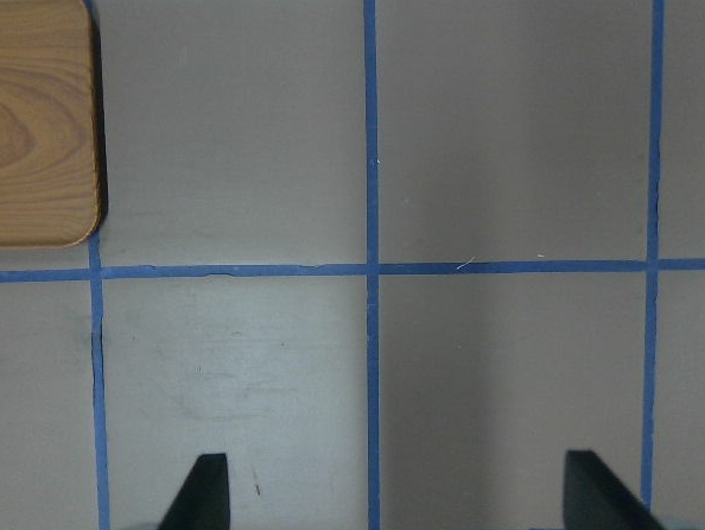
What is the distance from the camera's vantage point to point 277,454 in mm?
483

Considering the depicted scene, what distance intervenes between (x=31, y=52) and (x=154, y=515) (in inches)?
16.28

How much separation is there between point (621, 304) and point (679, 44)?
0.225 meters

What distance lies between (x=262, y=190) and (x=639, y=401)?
0.374 metres

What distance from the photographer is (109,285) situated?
18.72 inches

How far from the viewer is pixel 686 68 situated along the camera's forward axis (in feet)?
1.516

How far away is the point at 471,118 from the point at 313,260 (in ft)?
0.594

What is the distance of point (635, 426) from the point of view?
18.89 inches

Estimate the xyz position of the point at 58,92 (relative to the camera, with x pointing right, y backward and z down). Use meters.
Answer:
(-0.249, -0.464, -0.146)

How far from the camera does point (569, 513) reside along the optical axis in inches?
5.65

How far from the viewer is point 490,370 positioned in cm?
47.8

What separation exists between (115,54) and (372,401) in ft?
1.211

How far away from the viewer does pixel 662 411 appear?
0.479 m

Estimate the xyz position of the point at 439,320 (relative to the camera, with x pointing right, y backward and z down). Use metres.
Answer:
(0.076, -0.476, 0.048)

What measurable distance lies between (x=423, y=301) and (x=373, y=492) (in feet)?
0.574

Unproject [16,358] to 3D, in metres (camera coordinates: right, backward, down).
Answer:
(-0.295, -0.480, 0.082)

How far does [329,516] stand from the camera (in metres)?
0.486

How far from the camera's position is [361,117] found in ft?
1.530
